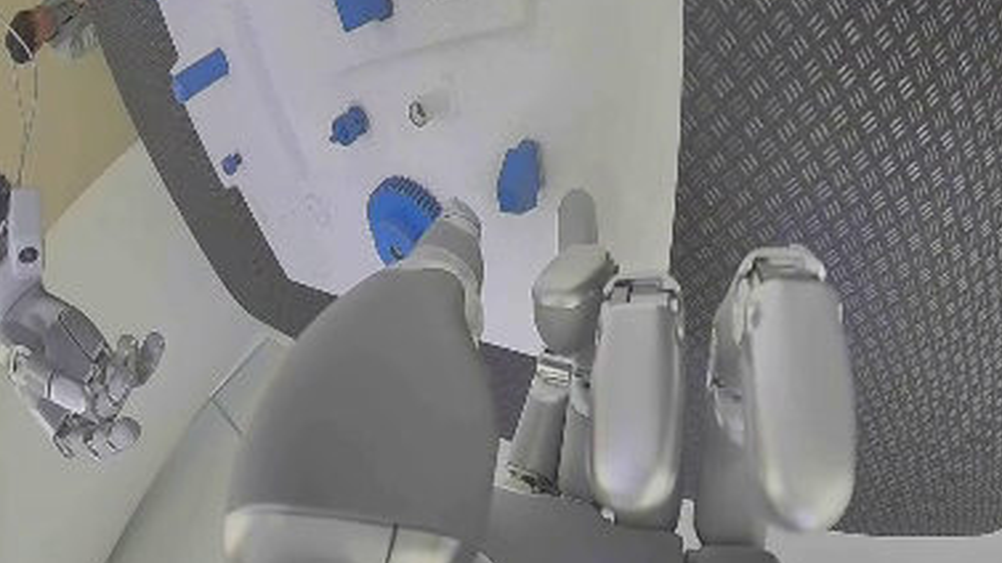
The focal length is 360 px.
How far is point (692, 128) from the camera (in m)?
0.119
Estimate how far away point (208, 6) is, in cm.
17.9
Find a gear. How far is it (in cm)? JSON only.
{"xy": [400, 213], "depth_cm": 19.0}
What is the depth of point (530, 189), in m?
0.145
